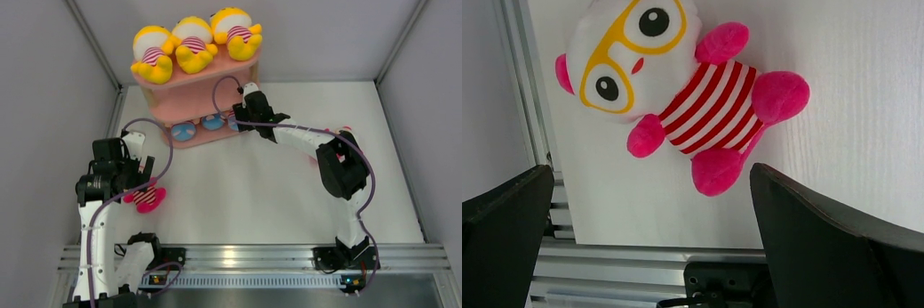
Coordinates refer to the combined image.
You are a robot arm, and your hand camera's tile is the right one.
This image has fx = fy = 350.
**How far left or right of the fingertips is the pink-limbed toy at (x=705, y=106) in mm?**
41 mm right

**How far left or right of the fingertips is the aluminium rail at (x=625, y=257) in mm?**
26 mm left

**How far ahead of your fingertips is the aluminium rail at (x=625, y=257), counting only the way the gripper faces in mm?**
59 mm

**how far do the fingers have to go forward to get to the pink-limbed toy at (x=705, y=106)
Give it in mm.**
99 mm

